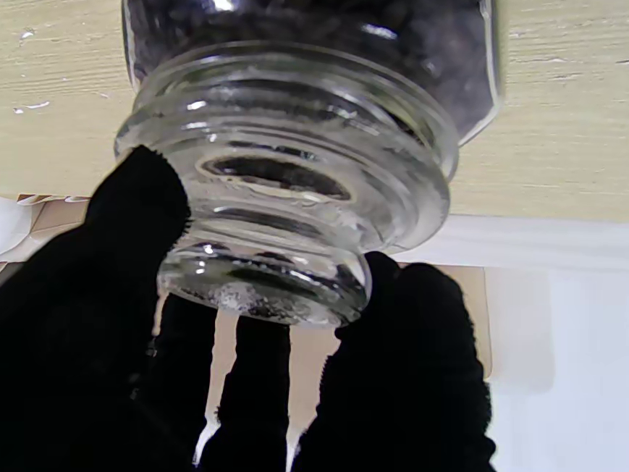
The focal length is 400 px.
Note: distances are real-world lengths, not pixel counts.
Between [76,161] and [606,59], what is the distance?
533 millimetres

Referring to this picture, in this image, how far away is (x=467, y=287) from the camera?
16.70 inches

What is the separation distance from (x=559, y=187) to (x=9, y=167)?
2.275 feet

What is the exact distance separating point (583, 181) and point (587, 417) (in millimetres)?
194

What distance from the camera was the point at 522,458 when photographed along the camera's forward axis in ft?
1.164

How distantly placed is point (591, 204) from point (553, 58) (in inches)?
8.06

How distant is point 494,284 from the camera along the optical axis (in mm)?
421

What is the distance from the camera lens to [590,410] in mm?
364

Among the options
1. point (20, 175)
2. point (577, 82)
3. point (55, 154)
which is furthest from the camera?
point (20, 175)

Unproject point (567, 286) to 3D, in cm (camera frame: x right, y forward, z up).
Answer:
(22.8, 41.0, -4.7)

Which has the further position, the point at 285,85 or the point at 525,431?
the point at 525,431

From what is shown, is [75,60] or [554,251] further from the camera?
[554,251]

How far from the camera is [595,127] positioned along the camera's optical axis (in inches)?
12.22

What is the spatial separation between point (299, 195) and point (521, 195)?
0.369 metres

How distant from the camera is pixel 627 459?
34.6cm

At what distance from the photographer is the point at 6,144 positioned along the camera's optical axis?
1.513ft

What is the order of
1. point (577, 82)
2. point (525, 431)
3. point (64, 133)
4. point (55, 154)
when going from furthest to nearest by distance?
point (55, 154)
point (64, 133)
point (525, 431)
point (577, 82)

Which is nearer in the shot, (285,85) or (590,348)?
(285,85)

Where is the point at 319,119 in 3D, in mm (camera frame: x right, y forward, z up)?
(1, 91, 26)

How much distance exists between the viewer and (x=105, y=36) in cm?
27.1

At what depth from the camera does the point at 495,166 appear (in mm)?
372

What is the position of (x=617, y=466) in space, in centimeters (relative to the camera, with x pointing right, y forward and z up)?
(23.2, 34.5, -18.0)

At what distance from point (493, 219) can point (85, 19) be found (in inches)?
16.32
